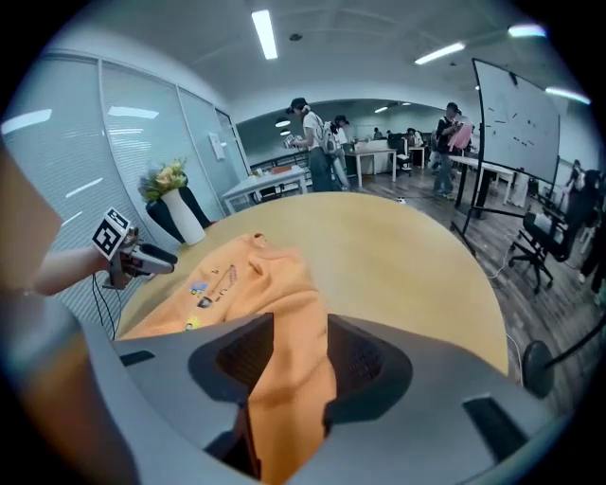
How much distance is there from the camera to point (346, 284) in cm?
20.7

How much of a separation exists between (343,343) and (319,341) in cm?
5.7

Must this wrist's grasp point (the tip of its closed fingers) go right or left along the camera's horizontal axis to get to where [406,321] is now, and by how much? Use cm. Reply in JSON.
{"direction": "right", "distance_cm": 13.5}

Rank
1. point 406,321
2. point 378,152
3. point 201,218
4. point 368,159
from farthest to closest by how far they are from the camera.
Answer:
point 368,159, point 378,152, point 201,218, point 406,321

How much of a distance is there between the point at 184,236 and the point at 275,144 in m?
3.899

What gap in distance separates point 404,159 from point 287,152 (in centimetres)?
310.9

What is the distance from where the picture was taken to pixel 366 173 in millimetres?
3335

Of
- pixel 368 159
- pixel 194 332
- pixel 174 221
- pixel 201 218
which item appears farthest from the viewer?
pixel 368 159

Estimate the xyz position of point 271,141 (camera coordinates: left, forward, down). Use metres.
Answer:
(0.758, 3.277, -2.757)

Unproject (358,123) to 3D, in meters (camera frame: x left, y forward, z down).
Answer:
(-1.697, 3.214, -3.513)

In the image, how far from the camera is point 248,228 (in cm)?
49.2

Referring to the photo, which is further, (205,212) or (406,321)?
(205,212)

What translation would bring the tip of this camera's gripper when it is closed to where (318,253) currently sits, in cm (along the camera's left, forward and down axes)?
(-4.5, 17.8, -3.6)

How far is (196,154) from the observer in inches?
51.82

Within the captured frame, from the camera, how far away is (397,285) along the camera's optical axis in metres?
0.178

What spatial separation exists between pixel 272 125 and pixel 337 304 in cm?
439.0

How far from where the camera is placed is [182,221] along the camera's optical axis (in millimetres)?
468

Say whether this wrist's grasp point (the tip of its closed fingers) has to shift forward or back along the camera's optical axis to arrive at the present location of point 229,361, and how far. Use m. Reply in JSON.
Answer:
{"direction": "back", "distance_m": 0.048}

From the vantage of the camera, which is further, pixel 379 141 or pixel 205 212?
pixel 379 141

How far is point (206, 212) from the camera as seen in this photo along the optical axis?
1441mm

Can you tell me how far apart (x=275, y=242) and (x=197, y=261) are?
0.870 ft

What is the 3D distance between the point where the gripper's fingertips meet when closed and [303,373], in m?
0.076

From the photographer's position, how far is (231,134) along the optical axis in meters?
2.476

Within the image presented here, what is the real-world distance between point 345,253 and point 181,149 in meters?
1.841

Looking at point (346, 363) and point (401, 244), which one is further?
point (401, 244)

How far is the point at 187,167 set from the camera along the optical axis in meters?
1.168

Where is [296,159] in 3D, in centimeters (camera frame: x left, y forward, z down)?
(7.7, 345.1, -226.5)
